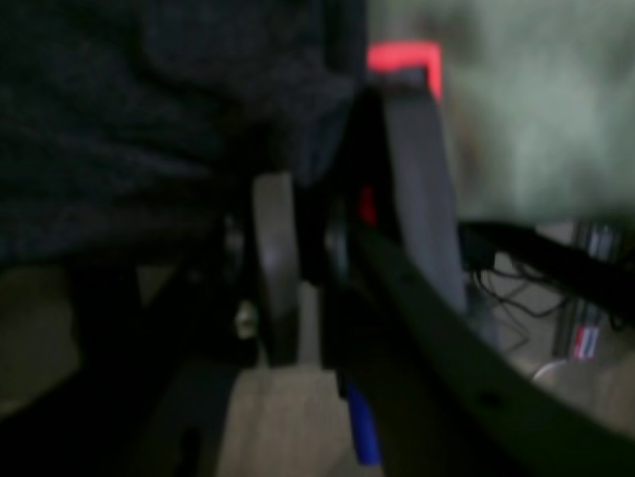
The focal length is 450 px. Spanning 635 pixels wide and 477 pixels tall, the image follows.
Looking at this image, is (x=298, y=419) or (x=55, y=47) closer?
(x=55, y=47)

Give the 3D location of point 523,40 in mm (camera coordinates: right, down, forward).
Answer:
(57, -55, 127)

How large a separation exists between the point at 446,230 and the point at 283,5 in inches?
2.68

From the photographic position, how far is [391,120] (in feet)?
0.336

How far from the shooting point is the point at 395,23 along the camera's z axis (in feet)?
0.400

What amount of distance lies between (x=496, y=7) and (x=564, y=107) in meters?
0.035

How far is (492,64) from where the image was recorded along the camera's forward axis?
0.420 ft

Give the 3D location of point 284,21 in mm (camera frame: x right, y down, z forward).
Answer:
(-8, -53, 112)

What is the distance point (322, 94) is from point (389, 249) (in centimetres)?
4.3

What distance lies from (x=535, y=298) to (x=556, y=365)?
192mm

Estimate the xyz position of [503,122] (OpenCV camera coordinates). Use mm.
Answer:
(54, -33, 133)

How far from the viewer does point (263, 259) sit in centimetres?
9.5

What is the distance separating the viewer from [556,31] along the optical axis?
5.02 inches

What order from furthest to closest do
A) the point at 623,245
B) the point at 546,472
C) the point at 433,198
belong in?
the point at 623,245
the point at 433,198
the point at 546,472

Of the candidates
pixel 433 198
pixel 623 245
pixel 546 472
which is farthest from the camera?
pixel 623 245

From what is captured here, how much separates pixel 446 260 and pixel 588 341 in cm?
118.0

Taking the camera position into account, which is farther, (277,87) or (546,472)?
(277,87)

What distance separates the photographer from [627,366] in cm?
112.3

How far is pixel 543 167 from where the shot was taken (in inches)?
5.46

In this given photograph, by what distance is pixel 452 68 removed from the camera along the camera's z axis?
12.7 cm

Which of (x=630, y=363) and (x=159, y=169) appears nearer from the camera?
(x=159, y=169)

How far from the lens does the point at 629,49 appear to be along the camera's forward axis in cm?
13.1

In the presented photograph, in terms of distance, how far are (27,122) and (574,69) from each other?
0.500 ft
